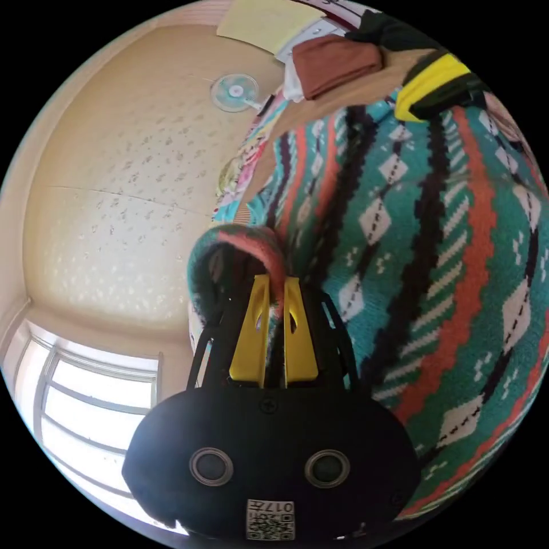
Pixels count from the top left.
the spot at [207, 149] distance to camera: 111.3 cm
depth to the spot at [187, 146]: 101.8 cm
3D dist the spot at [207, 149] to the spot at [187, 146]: 19.2 cm
